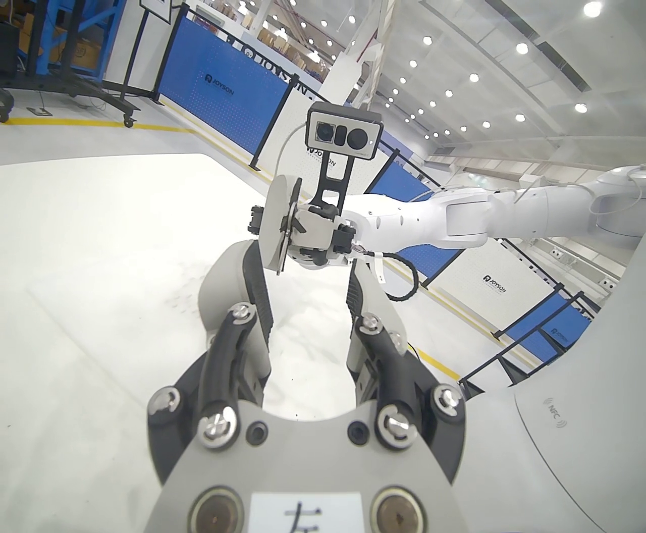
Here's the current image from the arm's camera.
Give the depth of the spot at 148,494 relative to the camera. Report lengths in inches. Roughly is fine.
6 inches
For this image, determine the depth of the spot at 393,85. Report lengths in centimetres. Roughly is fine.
624 centimetres
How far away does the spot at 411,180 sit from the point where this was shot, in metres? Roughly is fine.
3.08 metres
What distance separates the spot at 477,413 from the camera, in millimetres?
358 millimetres
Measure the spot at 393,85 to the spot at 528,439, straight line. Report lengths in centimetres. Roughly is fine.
805 centimetres
